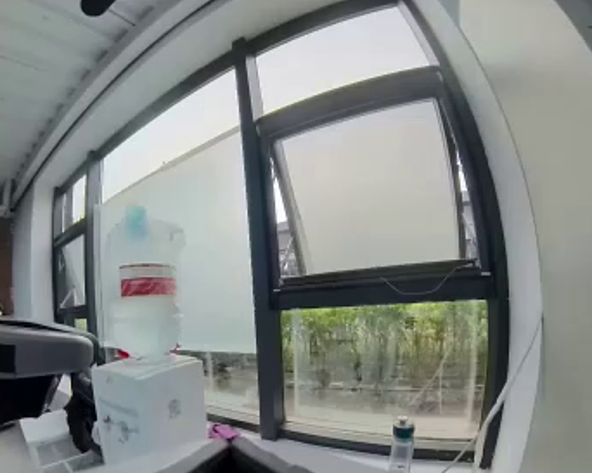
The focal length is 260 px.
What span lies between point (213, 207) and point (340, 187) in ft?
2.242

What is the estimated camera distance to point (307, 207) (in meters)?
1.334

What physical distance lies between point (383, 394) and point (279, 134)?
130.6cm

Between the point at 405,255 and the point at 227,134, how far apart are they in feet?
3.732

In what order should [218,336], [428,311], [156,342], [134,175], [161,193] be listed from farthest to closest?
[134,175]
[161,193]
[218,336]
[428,311]
[156,342]

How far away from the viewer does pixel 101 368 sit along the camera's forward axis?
1.940 feet

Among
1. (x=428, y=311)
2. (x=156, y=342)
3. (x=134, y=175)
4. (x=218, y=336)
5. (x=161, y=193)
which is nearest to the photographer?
(x=156, y=342)

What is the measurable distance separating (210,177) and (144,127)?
3.206ft

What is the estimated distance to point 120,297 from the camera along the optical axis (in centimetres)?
65.7

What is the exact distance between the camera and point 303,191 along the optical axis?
135.0 cm

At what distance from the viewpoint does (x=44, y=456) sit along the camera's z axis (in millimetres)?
566

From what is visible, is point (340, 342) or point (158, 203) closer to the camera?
point (340, 342)

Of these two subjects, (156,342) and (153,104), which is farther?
(153,104)

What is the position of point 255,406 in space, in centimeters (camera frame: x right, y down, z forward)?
(-18.5, 88.6, 116.8)

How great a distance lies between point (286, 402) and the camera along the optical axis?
110.7 centimetres

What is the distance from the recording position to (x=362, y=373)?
3.480 ft

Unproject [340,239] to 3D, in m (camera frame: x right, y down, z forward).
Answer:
(0.205, 0.013, 1.257)

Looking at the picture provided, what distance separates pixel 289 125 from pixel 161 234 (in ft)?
2.750

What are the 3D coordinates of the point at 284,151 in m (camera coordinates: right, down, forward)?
(-0.050, -0.442, 1.405)

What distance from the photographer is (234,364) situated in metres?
1.254

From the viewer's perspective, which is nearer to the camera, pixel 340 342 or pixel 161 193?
pixel 340 342

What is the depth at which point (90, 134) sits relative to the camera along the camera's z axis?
1.888 m

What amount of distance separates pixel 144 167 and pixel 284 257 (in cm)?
134.9
